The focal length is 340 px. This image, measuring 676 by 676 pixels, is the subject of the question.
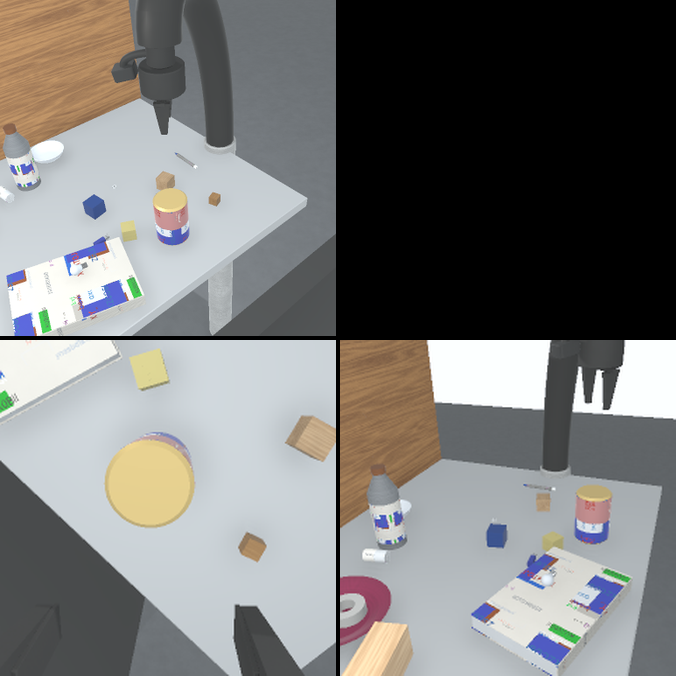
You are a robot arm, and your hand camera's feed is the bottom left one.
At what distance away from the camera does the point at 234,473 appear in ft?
1.24

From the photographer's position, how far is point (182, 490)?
274mm

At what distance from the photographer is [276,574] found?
41.1 cm

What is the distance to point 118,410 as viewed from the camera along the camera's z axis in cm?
36.5

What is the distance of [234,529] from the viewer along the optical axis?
397 mm

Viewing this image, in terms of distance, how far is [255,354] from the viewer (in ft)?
1.12

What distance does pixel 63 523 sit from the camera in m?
1.07
